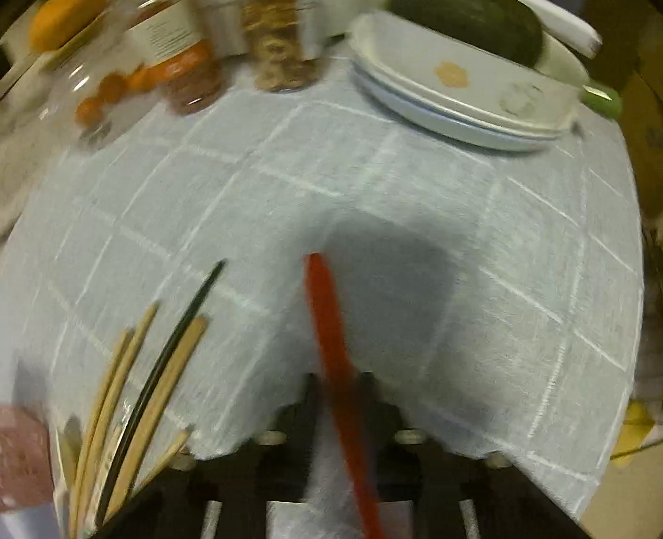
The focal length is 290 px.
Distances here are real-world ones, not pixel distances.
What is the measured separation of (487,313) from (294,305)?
0.09 meters

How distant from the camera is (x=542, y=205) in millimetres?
147

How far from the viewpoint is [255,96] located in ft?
0.64

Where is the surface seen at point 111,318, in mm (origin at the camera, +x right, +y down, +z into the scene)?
(-135, 24, 138)

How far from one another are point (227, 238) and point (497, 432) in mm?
169

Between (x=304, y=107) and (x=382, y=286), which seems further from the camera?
(x=304, y=107)

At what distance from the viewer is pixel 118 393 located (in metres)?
0.12

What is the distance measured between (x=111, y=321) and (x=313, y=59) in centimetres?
22.7

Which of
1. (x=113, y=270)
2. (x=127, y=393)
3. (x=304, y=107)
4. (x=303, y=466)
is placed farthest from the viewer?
(x=304, y=107)

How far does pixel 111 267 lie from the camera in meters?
0.15

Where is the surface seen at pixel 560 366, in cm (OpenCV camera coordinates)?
(12.2, 4.7, 11.2)

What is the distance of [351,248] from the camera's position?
0.467 feet

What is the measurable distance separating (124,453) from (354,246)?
0.17 m

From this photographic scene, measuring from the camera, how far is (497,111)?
121 millimetres

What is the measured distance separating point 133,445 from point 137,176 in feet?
0.60

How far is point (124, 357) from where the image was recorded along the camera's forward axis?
12.7 cm

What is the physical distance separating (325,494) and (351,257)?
0.371 feet

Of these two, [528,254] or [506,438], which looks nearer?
[506,438]

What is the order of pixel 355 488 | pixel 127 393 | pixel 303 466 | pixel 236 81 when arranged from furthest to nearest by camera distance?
pixel 236 81, pixel 127 393, pixel 355 488, pixel 303 466

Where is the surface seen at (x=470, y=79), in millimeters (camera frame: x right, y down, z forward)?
(68, -100, 112)

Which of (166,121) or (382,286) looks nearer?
(382,286)

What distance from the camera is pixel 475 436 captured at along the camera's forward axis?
106 millimetres

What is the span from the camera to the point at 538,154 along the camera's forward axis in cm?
16.3
